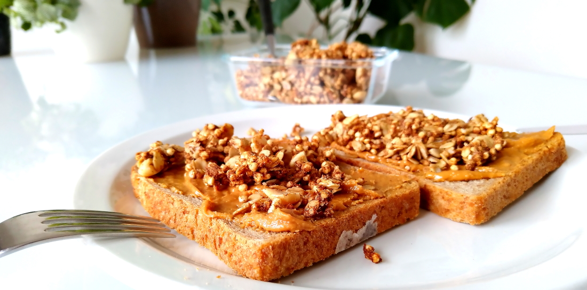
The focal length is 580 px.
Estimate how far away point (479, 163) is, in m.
0.326
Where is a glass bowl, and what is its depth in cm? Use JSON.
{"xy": [309, 78], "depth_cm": 47.0}
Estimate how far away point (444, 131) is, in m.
0.349
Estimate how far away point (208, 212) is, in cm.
28.4
